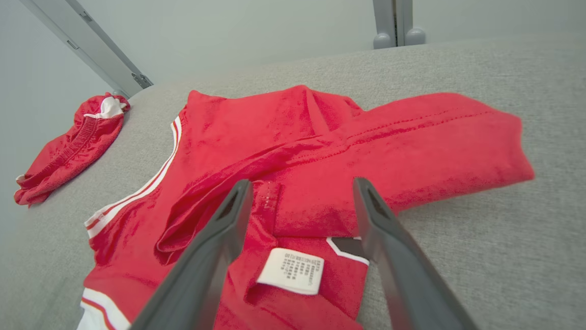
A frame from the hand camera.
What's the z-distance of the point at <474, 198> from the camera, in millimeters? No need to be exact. The camera is 157 mm from the point at <474, 198>.
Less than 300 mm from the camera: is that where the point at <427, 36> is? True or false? false
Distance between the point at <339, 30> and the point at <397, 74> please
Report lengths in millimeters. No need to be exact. Roughly 393 mm.
